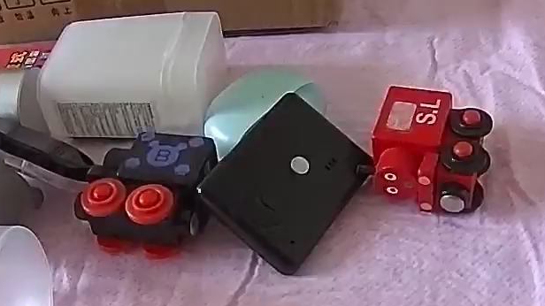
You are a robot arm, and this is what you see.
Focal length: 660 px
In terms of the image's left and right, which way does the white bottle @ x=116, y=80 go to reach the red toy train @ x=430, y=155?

Right

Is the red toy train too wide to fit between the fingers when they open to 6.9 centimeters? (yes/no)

No

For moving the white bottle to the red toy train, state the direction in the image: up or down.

Down

